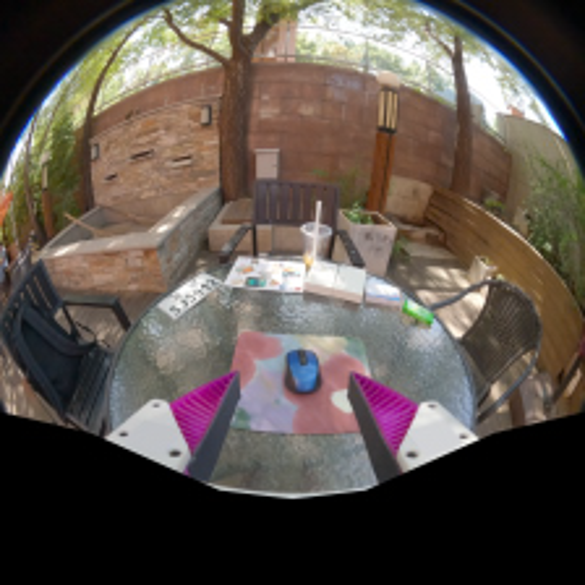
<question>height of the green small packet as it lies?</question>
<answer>about 23 millimetres</answer>
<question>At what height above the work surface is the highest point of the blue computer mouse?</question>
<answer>about 36 millimetres</answer>
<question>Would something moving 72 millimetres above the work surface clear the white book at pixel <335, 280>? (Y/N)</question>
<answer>Y</answer>
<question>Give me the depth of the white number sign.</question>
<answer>about 537 millimetres</answer>
